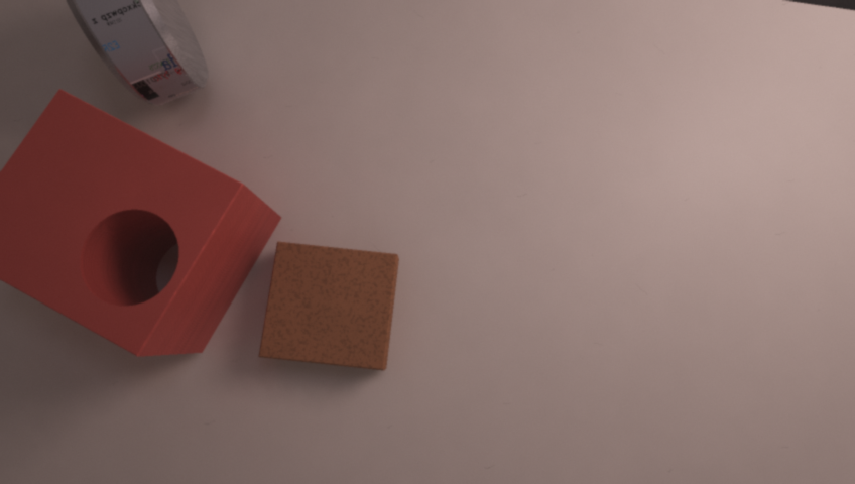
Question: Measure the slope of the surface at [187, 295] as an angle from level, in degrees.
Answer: 90

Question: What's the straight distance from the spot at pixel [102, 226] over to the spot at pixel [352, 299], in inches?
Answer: 5

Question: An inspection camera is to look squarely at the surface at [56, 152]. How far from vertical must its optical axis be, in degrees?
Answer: 0

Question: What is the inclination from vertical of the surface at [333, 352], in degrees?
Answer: 90

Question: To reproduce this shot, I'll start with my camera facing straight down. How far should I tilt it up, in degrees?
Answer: 11

